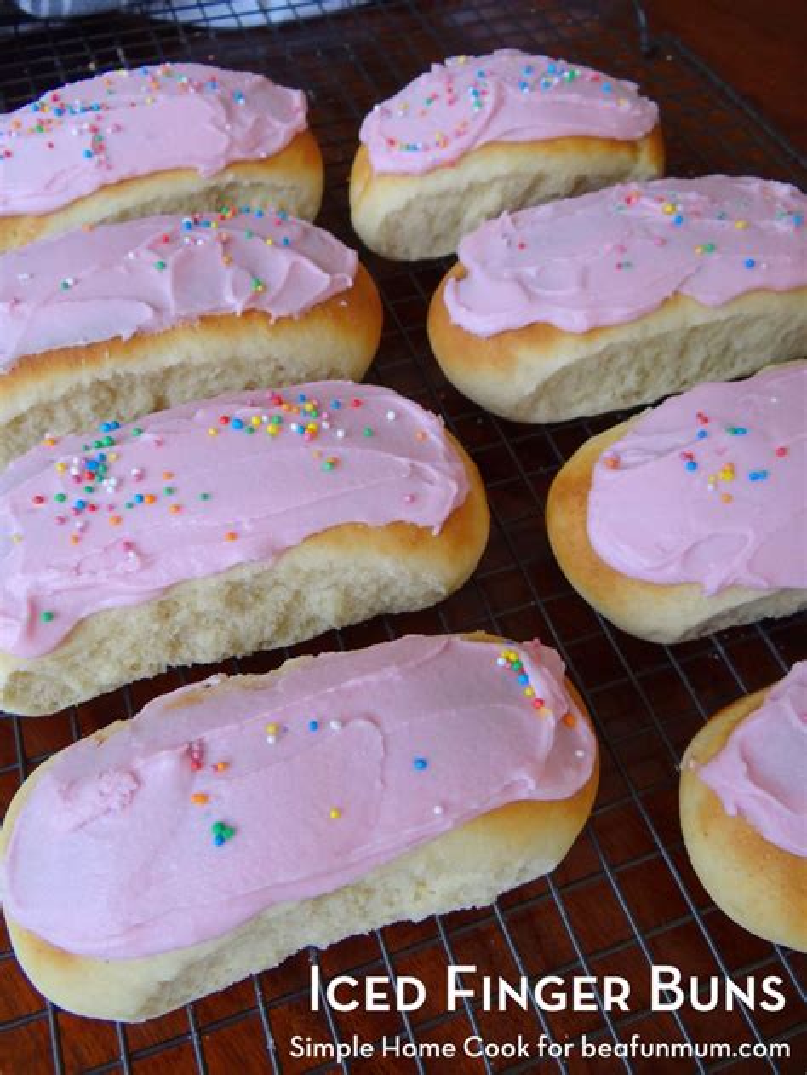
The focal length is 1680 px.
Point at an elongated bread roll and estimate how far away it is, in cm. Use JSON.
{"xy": [494, 149], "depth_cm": 64.4}
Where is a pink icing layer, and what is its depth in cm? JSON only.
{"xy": [499, 108], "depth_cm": 64.5}
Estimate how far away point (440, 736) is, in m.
0.490
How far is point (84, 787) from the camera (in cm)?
48.4
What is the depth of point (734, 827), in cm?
49.9
